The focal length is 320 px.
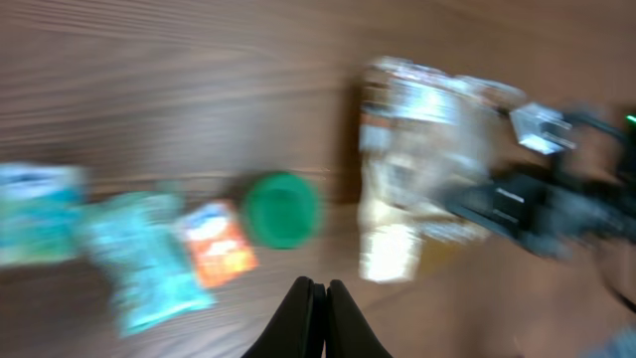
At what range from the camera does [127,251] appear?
0.893 feet

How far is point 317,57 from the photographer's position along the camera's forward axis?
36.3cm

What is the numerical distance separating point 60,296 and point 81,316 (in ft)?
0.083

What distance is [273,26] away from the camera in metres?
0.339

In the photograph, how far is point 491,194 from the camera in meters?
0.314

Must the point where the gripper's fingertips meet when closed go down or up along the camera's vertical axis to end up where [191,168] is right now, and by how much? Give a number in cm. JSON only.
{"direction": "up", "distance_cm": 4.4}

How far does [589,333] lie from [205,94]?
2.912 feet

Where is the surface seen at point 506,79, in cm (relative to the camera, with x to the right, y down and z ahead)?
(29.8, -16.0, 51.0)

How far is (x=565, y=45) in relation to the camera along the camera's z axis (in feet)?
1.893

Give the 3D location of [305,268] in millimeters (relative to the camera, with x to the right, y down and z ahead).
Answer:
(-16, 104, 375)

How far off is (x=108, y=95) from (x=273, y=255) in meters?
0.219

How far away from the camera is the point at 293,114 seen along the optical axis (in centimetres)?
35.5

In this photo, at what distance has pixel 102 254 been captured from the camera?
267mm

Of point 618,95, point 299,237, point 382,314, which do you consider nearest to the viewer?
point 299,237

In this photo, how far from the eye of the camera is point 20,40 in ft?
0.821

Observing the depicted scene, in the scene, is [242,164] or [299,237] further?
[242,164]

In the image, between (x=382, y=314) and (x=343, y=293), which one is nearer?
(x=343, y=293)

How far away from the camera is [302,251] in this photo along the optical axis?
1.219 ft

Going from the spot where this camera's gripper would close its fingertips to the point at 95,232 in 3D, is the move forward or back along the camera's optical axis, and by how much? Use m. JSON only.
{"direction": "forward", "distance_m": 0.167}

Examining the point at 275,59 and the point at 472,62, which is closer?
the point at 275,59

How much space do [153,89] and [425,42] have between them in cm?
34.1

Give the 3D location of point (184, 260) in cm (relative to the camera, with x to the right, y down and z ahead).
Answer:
(-12.0, 7.2, 28.6)

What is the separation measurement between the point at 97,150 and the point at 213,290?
0.559 ft

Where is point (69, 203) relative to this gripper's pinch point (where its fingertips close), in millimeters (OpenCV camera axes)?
(-194, -15, 154)

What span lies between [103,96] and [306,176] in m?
0.206

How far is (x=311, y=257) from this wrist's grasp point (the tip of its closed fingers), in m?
0.288

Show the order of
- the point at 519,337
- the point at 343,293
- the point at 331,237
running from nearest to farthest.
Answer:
the point at 343,293
the point at 331,237
the point at 519,337
